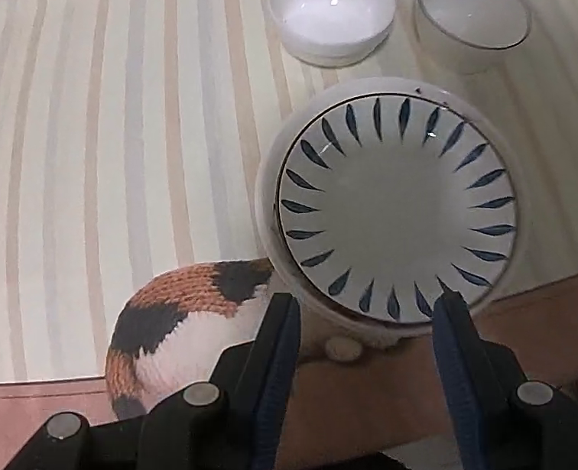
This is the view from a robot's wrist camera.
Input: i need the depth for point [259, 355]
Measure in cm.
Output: 9.2 centimeters
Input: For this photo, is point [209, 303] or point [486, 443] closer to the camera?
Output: point [486, 443]
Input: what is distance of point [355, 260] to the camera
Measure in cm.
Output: 33.7 centimeters
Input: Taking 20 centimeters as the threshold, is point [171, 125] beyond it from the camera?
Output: yes
